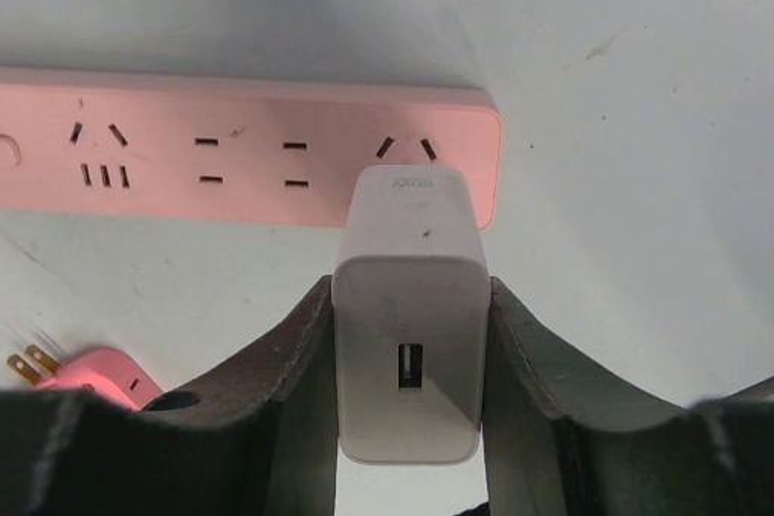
Actual length of the charger, please. 74 mm
Hey, how wide's the charger? 30 mm
